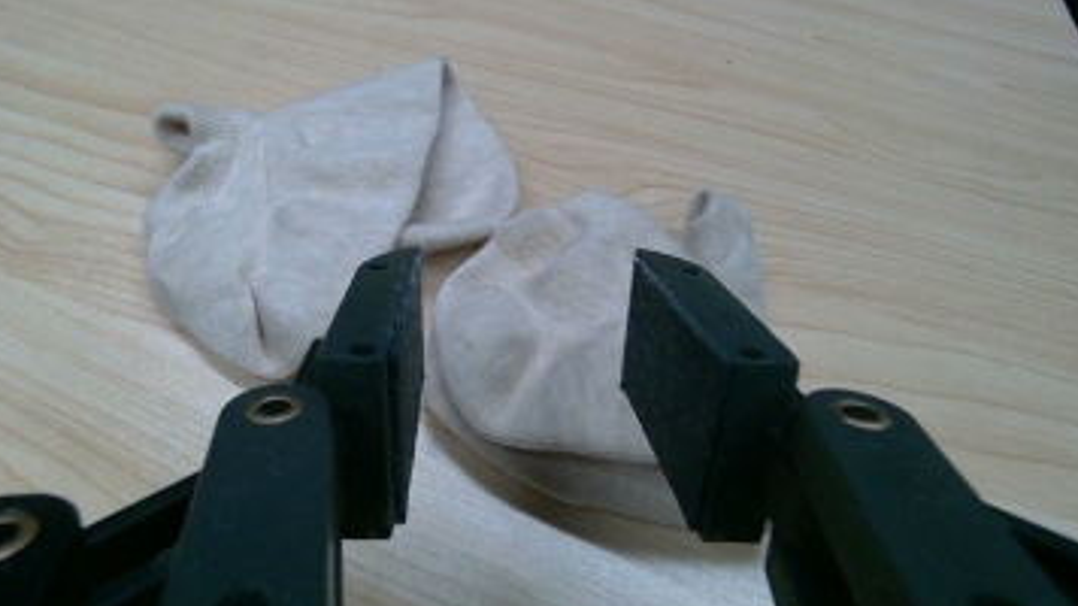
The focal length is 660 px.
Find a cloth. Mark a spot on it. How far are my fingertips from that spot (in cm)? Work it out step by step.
Where the fingertips would meet: at (523, 319), depth ~ 11.2 cm
Cloth: at (367, 171), depth ~ 18.7 cm
Ahead = object depth - fingertip depth = 18.7 - 11.2 = 7.5 cm
Right of the fingertips ~ -3.8 cm
Down from the fingertips ~ -3.8 cm
Straight-line distance = sqrt(ahead**2 + right**2 + down**2) = sqrt(7.5**2 + (-3.8)**2 + (-3.8)**2) = 9.2 cm
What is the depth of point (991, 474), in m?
0.162
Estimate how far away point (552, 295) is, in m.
0.166
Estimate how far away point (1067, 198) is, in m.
0.234
